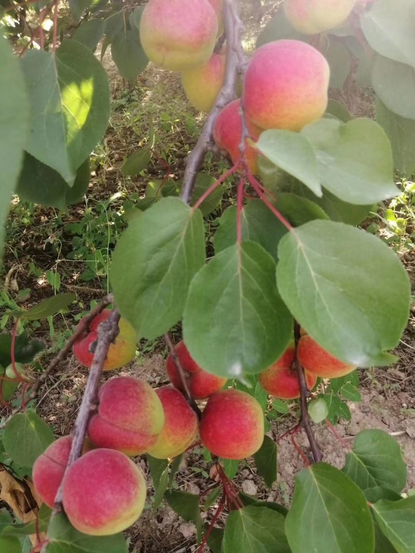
the heart-shaped leaf at (344, 291) width, estimated	78 mm
the apricot at (286, 85) width	46 mm
the reddish stem at (266, 201) estimated length	39 mm
grip width for the thin twig at (304, 398)	5 mm
the heart-shaped leaf at (344, 291) → the apricot at (286, 85) length	112 mm
